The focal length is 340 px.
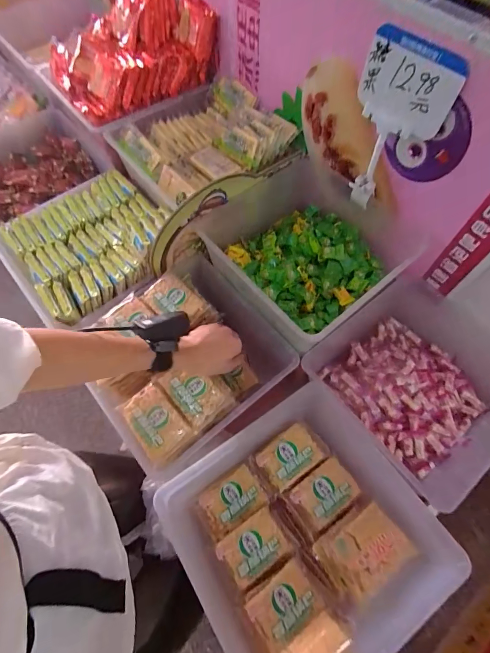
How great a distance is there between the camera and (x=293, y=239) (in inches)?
26.64

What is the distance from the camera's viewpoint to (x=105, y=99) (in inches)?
28.99

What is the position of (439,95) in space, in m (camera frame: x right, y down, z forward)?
(0.252, -0.299, 0.447)

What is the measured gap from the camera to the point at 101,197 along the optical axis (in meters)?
0.744

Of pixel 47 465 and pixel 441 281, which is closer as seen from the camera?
pixel 47 465

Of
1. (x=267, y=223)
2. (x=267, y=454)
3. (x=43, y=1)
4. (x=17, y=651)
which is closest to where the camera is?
(x=17, y=651)

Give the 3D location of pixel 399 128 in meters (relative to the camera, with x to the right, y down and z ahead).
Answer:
(0.227, -0.291, 0.507)

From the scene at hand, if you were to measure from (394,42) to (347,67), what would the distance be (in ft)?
0.268

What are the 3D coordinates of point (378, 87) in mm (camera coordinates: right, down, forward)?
(193, -346, 500)

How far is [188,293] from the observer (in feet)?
1.989

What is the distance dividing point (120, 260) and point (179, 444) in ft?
1.212

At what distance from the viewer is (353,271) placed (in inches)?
26.12

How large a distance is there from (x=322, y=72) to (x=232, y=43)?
0.797 feet

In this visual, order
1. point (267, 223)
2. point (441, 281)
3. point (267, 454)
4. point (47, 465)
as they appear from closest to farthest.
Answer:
point (47, 465) → point (267, 454) → point (441, 281) → point (267, 223)

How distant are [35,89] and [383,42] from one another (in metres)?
0.915

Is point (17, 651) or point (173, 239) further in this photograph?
point (173, 239)

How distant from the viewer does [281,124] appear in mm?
670

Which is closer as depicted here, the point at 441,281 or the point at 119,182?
the point at 441,281

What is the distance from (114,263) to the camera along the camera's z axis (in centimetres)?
66.7

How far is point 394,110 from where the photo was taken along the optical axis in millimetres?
498

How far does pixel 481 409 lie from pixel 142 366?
61.3 centimetres

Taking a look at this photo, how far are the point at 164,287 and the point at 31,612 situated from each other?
451 millimetres

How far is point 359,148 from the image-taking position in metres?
0.591
